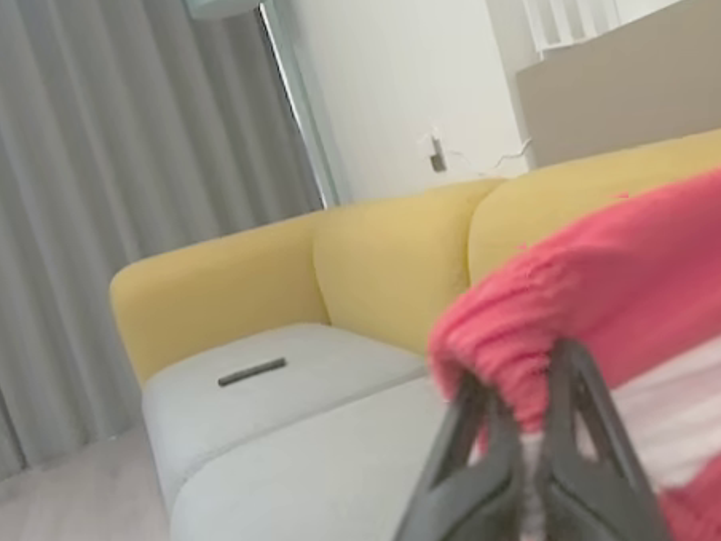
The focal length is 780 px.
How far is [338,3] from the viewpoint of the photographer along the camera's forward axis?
2637 millimetres

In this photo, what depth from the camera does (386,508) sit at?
882 millimetres

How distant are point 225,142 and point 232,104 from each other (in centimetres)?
16.8

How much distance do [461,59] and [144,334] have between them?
1.377 m

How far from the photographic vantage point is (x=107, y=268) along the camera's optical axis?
3.417m

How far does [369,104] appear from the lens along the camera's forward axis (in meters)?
2.660

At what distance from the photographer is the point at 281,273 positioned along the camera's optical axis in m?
2.665

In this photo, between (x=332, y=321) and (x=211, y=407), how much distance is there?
933 mm

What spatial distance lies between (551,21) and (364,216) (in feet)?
2.384

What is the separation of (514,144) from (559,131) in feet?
0.579

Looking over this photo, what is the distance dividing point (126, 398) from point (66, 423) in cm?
23.9

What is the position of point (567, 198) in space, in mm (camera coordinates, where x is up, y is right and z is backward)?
(109, 309, -1142)

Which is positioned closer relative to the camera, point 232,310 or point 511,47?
point 511,47

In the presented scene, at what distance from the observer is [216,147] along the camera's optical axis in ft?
11.634

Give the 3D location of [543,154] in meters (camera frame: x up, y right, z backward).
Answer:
(0.264, 0.410, -1.725)

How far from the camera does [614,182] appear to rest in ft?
3.348

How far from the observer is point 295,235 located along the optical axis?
2.675 metres

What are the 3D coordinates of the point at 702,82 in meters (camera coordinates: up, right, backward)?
(0.305, 0.543, -1.177)

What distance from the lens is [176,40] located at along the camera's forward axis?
3505 mm
